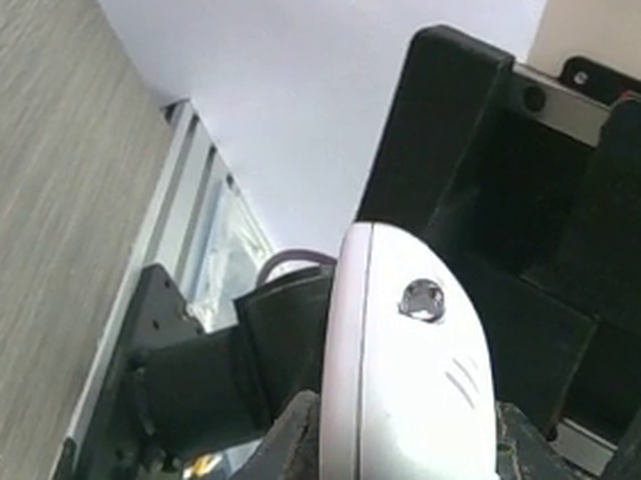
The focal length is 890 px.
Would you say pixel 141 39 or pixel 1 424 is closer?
pixel 1 424

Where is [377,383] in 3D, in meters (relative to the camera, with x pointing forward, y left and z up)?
(0.090, -0.006, -0.015)

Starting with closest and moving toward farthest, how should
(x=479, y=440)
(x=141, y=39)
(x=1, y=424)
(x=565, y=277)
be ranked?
1. (x=479, y=440)
2. (x=565, y=277)
3. (x=1, y=424)
4. (x=141, y=39)

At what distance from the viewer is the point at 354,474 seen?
0.087m

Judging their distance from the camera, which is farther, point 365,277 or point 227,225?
point 227,225

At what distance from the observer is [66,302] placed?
0.460 m

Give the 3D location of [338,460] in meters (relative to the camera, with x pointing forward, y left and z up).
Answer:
(0.088, -0.002, -0.022)

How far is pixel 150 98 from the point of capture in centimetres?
66.4

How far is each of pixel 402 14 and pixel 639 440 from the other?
0.551 m

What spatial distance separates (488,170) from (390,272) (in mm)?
110

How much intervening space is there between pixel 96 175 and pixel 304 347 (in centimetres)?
19.1

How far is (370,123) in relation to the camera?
0.728 metres

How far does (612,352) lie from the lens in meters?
0.203

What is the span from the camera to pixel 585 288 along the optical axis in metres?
0.196

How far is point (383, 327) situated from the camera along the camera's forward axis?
9.5cm

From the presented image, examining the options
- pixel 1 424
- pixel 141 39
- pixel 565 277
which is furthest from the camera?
pixel 141 39

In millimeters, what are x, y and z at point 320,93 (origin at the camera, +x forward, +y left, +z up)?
(712, -2, 113)

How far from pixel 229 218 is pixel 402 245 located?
62.2cm

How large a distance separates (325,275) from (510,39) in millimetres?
338

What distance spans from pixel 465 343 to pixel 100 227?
0.448 m

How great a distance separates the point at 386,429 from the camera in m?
0.088

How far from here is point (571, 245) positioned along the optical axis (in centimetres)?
19.6

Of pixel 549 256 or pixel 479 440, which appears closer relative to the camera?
pixel 479 440
